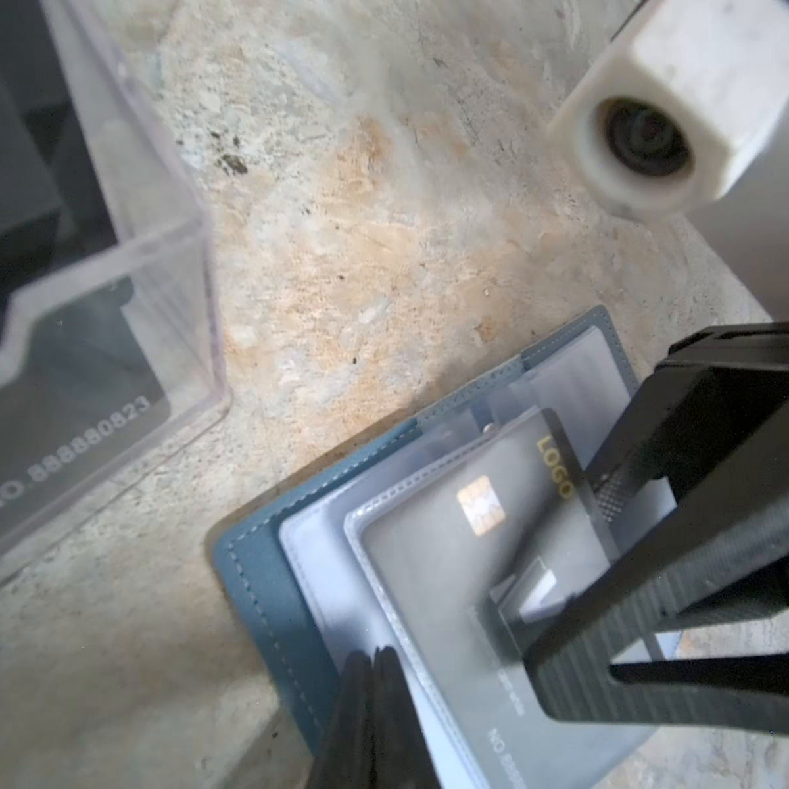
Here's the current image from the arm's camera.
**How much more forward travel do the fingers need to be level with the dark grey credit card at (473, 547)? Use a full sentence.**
The fingertips would draw level with the dark grey credit card at (473, 547) after a forward move of 0.015m.

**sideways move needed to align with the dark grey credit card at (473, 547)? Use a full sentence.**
In the left-right direction, the dark grey credit card at (473, 547) is displaced from the claw by 0.025m right.

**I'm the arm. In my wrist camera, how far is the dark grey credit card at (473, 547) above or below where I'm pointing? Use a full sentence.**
In the end effector frame, the vertical misalignment between the approach axis and the dark grey credit card at (473, 547) is 0.019m up.

